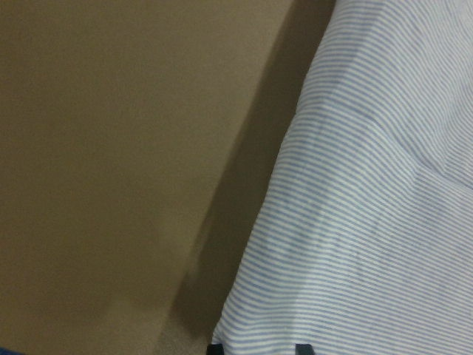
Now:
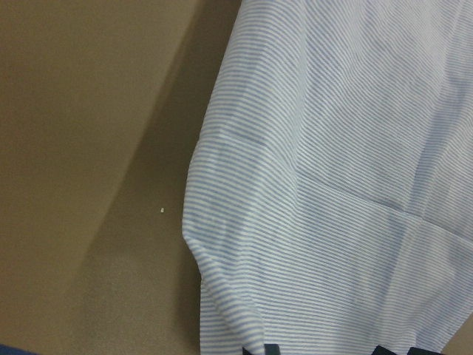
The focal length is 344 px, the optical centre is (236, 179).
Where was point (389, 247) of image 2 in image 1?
out of view
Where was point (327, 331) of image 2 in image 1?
out of view
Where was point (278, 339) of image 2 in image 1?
out of view
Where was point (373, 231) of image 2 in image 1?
out of view
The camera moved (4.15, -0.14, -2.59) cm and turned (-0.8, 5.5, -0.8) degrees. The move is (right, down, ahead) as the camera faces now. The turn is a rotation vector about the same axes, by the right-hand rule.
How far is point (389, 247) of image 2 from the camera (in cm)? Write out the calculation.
In image 1: out of view, so can't triangulate
Depth by eye ≈ 28.2 cm
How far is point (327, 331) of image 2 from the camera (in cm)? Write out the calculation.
In image 1: out of view, so can't triangulate
Depth by eye ≈ 25.4 cm
